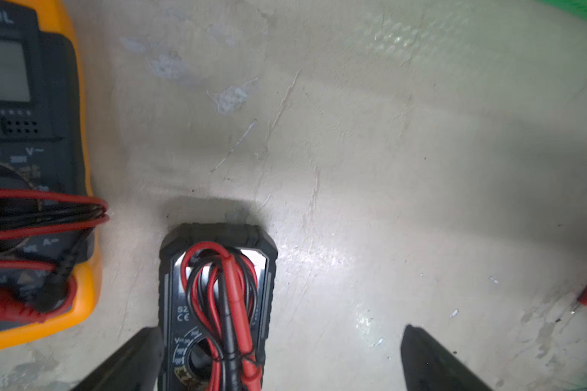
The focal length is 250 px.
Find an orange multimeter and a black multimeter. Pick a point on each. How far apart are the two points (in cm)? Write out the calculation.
Orange multimeter: at (2, 173), depth ≈ 10.1 cm
Black multimeter: at (171, 310), depth ≈ 14.0 cm
Offset in the image plane ≈ 8.4 cm
Depth offset = 14.0 − 10.1 = 3.9 cm
Total distance = √(offset in the image plane² + depth offset²) = √(8.4² + 3.9²) = 9.3 cm
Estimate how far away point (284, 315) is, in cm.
19.1
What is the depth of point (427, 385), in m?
0.08
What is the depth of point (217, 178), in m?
0.15
